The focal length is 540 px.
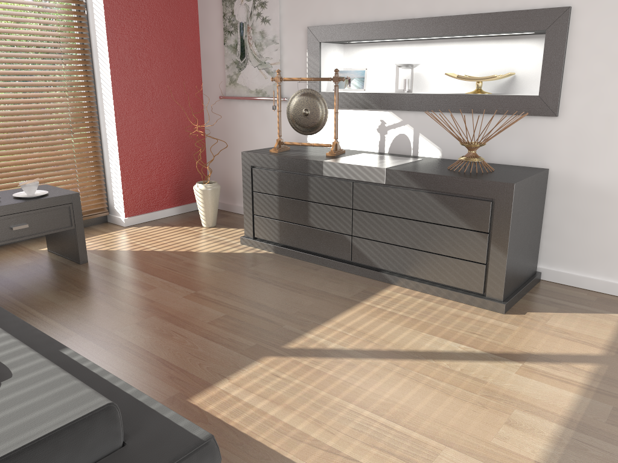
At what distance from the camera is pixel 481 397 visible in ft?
5.98

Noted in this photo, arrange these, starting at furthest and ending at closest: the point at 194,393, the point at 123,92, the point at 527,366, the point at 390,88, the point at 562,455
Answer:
1. the point at 123,92
2. the point at 390,88
3. the point at 527,366
4. the point at 194,393
5. the point at 562,455

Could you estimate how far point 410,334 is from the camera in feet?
7.46

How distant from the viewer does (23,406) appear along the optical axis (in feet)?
4.13

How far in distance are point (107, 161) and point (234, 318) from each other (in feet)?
6.81

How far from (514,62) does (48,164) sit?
3.01 metres

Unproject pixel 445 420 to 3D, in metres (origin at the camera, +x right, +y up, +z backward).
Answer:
(0.43, -0.60, -1.70)

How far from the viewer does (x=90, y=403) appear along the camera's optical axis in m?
1.27

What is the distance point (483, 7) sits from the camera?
9.14 feet

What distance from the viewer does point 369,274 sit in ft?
9.52

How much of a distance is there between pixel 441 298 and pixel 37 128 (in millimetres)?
2779

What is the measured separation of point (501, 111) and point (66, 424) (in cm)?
249

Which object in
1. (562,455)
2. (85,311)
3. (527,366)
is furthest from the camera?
(85,311)

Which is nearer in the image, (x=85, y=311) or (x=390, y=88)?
(x=85, y=311)

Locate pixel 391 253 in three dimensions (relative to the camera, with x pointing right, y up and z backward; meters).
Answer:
(0.43, -0.12, -2.81)

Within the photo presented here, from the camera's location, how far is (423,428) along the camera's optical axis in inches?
65.6

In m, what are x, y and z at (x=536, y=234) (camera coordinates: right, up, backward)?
(1.15, -0.01, -2.72)

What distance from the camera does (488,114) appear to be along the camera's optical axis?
2.89 metres

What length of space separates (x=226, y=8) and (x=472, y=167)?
89.5 inches

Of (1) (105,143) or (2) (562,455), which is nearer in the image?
(2) (562,455)

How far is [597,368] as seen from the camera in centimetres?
200

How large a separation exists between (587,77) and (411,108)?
0.94m

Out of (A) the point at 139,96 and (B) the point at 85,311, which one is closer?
(B) the point at 85,311
